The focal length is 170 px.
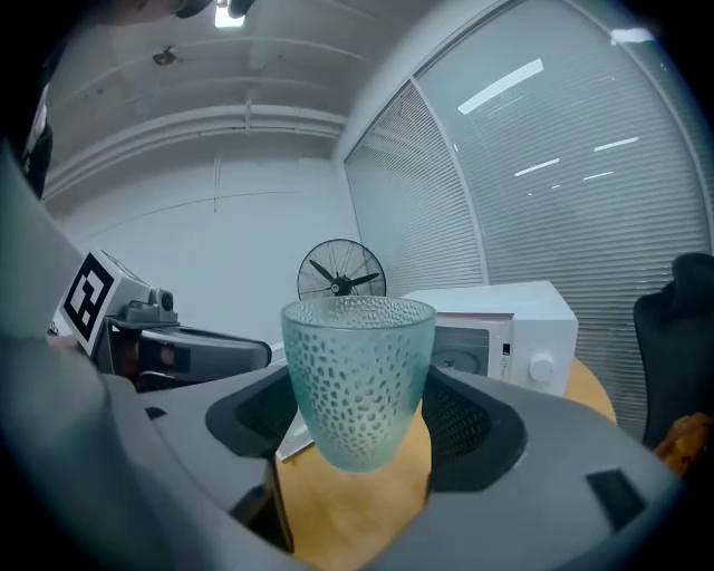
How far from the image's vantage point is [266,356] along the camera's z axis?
0.402ft

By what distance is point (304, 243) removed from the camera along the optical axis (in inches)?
64.15

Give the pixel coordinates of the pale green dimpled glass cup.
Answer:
[358, 380]

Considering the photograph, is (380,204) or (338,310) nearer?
(338,310)

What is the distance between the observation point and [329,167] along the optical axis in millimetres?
1802

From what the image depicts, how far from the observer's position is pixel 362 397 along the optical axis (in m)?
0.054

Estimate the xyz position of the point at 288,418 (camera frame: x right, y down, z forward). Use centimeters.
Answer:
(-3.4, 6.6, 6.7)

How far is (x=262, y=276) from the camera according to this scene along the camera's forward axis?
1.451 meters

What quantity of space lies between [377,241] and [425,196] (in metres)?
0.577

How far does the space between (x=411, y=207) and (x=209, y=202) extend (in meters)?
1.850

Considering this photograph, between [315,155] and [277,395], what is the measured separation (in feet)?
7.844

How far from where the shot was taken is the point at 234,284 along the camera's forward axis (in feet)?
4.387

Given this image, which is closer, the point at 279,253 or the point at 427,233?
the point at 427,233

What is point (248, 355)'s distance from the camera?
111 mm

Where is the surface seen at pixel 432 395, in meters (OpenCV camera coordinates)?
(0.035, 0.053, 0.068)

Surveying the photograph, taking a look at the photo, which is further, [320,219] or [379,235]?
[320,219]

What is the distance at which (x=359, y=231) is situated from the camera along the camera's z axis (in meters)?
1.623

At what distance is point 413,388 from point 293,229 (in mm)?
1781
